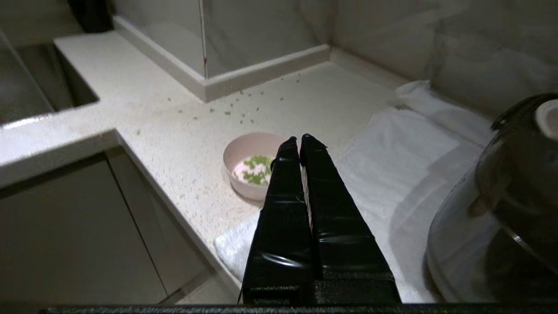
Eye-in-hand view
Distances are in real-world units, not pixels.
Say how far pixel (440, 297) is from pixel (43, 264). 714 millimeters
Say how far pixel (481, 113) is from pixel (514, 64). 106 millimeters
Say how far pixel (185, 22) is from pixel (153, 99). 166 millimeters
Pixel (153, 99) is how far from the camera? 580 millimeters
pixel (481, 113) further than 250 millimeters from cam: yes
